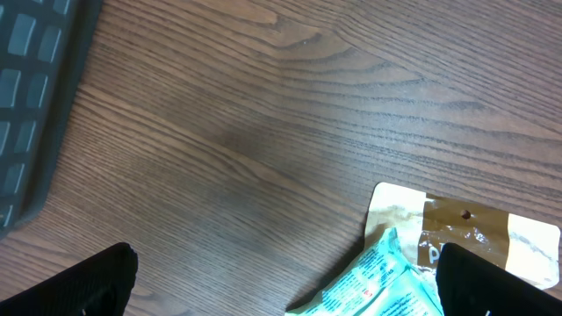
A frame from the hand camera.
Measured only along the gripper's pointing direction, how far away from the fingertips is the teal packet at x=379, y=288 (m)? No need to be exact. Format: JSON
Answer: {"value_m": 0.08}
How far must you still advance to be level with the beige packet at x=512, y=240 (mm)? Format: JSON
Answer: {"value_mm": 113}
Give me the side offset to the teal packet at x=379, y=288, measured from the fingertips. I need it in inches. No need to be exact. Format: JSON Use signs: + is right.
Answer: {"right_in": 3}
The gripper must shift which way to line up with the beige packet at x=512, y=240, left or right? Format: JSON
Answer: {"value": "right"}
